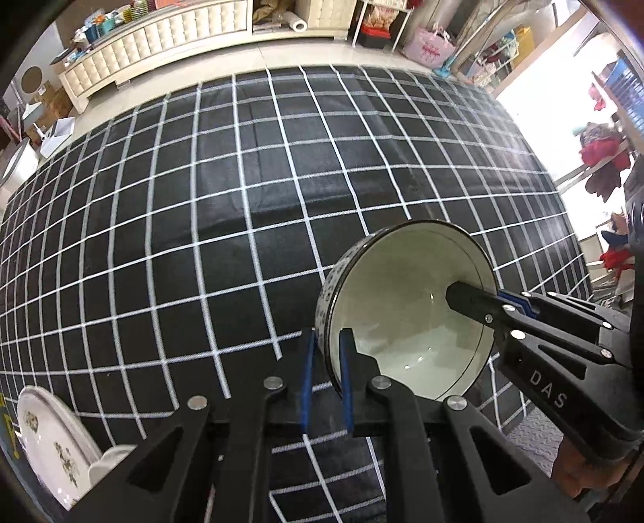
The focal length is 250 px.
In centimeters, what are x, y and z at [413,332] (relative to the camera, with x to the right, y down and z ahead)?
(5.6, 4.0, 14.7)

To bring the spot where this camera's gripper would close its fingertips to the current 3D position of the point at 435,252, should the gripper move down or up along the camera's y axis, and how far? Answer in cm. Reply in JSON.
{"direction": "up", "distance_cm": 4.4}

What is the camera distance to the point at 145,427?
0.139 m

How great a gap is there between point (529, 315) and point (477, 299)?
3.6cm

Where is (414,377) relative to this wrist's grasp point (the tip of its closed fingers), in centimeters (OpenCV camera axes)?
(5.5, 3.2, 0.5)

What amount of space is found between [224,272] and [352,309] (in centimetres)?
11.1

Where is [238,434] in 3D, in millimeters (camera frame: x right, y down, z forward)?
(-23, 44, 51)

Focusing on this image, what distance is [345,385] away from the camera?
0.257 ft

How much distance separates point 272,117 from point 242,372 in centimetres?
26.2

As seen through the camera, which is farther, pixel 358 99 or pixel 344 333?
pixel 358 99

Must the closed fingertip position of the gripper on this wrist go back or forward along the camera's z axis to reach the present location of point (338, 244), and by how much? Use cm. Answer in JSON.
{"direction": "forward", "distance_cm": 8.0}

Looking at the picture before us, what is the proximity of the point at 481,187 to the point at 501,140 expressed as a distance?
0.177 meters

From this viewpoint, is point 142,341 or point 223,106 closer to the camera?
point 142,341

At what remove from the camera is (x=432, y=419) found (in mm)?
60

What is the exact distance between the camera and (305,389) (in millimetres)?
76

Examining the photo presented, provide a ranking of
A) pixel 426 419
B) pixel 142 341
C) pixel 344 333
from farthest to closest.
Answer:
pixel 142 341, pixel 344 333, pixel 426 419

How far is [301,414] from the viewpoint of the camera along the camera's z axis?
0.065 metres

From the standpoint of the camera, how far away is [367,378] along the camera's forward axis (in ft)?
0.262

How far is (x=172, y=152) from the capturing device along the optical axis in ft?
0.686

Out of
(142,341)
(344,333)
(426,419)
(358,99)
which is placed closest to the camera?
(426,419)

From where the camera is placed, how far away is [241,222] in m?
0.202

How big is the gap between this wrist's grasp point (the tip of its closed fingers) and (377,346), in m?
0.038

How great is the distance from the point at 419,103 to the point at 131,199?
0.401 metres

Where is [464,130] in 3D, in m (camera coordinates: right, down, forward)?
(0.216, -0.215, 0.294)

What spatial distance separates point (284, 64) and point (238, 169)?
22.2 centimetres

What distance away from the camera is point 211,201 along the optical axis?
7.96 inches

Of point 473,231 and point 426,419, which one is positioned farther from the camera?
point 473,231
